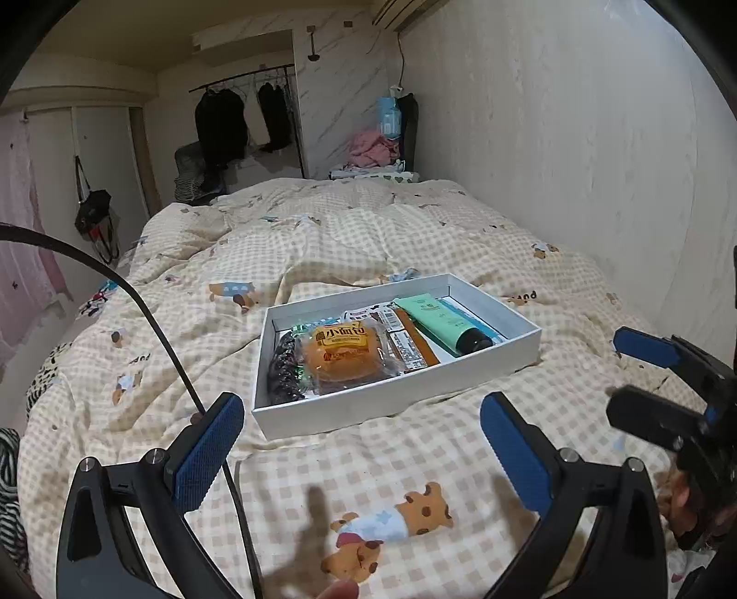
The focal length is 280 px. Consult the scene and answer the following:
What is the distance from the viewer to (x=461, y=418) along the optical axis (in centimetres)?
18.7

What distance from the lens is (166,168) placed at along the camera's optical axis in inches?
78.22

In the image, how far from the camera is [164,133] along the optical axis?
1.765m

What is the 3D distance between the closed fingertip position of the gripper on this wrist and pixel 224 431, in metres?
0.066

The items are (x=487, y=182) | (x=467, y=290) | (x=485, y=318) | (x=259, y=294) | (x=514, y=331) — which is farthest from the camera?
(x=487, y=182)

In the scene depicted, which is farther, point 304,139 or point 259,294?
point 304,139

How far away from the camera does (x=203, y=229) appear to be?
0.800m

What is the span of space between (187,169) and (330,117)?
135.3cm

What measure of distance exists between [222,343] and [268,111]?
214.2 cm

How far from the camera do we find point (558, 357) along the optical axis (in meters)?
0.250

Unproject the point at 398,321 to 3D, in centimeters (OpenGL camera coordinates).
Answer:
(4.1, -0.8, -31.0)

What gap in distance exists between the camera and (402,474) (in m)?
0.145

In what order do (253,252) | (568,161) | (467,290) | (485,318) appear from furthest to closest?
(568,161)
(253,252)
(467,290)
(485,318)

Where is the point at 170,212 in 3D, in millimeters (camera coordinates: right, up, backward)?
(-655, 352, -763)

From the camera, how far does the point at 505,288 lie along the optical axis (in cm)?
38.3

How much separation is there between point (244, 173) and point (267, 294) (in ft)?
8.059

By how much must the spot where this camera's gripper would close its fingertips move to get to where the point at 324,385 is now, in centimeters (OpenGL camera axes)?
(-3.1, -2.6, -10.6)

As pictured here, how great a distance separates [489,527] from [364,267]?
1.247 ft

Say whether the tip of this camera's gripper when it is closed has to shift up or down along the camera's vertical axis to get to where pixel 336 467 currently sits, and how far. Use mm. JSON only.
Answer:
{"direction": "down", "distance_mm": 58}

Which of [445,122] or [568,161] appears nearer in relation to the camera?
[568,161]

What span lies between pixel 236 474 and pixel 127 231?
241.7cm

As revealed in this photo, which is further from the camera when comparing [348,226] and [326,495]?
[348,226]

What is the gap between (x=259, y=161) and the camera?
2.222 m

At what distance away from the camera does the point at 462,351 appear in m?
0.259

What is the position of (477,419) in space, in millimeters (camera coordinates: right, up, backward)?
(85, -76, -183)

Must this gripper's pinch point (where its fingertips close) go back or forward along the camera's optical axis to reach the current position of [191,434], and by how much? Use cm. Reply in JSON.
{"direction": "back", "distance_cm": 5.6}

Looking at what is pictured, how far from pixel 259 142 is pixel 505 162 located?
1777mm
